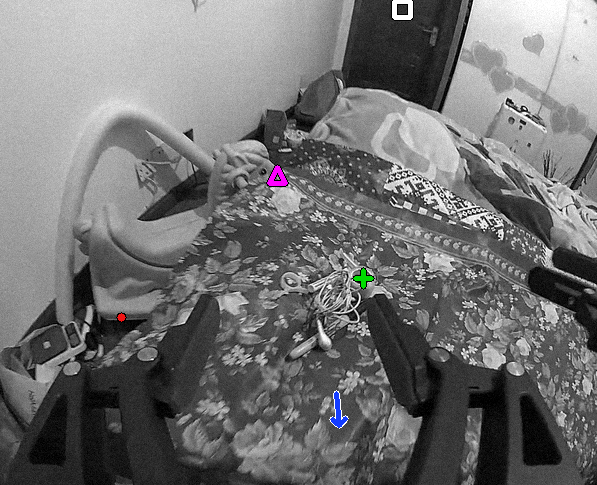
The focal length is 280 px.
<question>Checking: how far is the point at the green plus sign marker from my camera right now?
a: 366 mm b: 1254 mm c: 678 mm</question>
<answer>a</answer>
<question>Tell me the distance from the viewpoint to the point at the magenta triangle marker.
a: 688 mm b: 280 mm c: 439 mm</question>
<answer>c</answer>
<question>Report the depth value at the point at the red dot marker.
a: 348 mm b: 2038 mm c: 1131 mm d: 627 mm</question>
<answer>d</answer>
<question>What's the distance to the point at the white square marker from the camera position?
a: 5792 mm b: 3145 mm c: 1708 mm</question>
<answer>c</answer>
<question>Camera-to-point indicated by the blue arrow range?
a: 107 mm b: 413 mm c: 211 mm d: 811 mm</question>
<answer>c</answer>
